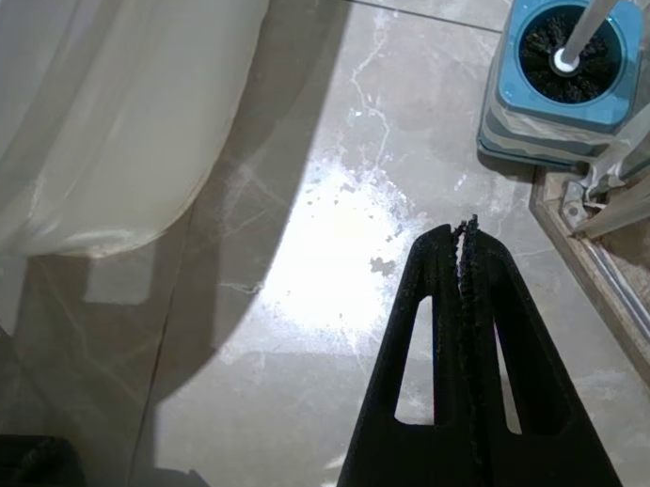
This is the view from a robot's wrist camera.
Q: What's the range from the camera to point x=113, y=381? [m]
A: 0.617m.
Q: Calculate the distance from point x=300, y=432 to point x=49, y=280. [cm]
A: 29.3cm.
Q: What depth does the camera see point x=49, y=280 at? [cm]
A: 63.6cm.
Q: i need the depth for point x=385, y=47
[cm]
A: 62.7cm.
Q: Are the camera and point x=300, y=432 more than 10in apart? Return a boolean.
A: True
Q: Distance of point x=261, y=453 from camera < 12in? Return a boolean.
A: False
